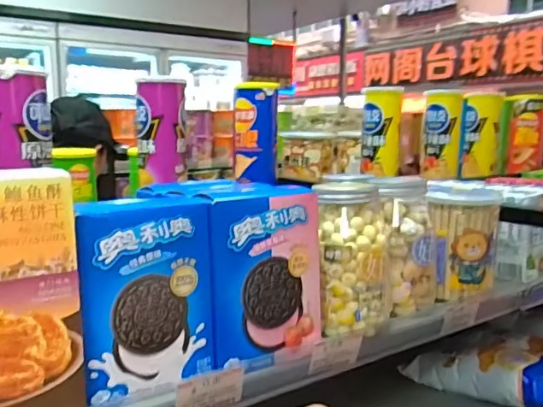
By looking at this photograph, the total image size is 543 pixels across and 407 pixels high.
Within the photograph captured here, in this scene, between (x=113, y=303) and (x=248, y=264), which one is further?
(x=248, y=264)

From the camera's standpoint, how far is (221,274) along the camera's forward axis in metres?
0.383

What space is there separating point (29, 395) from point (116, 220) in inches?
4.70

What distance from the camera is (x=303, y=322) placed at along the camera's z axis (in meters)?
0.423

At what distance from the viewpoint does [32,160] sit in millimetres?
555

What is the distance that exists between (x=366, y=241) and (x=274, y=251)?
0.094 metres

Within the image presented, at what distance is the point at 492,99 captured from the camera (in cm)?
105.1

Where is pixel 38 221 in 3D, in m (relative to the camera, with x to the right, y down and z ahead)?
(-0.140, 0.011, 0.303)

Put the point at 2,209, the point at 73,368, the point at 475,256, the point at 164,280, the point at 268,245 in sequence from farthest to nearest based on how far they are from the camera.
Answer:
the point at 475,256
the point at 268,245
the point at 164,280
the point at 73,368
the point at 2,209

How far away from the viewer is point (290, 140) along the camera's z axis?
38.42 inches

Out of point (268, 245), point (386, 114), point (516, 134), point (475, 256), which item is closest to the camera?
point (268, 245)

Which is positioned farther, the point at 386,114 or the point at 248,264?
the point at 386,114

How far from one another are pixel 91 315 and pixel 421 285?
12.72 inches

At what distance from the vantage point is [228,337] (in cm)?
39.0

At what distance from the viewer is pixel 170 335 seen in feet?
1.206

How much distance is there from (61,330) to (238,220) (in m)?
0.143

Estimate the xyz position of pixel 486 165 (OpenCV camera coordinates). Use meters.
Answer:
(0.432, -0.076, 1.047)

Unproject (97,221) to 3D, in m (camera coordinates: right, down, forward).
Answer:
(-0.114, 0.012, 0.331)

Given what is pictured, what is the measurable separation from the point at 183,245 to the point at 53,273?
0.302 feet

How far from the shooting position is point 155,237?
1.163 feet

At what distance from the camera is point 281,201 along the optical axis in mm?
405

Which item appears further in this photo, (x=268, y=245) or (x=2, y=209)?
(x=268, y=245)

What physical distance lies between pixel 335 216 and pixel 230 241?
0.120m
